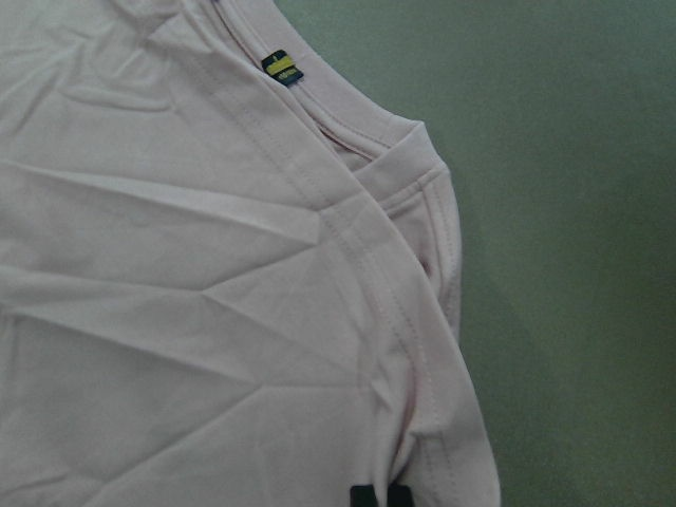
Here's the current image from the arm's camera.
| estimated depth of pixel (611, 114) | 20.5cm |
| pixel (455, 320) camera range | 17.6cm |
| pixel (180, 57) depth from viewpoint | 20.9cm |
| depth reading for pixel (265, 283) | 18.1cm |
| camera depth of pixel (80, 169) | 19.5cm |
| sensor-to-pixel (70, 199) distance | 19.1cm |
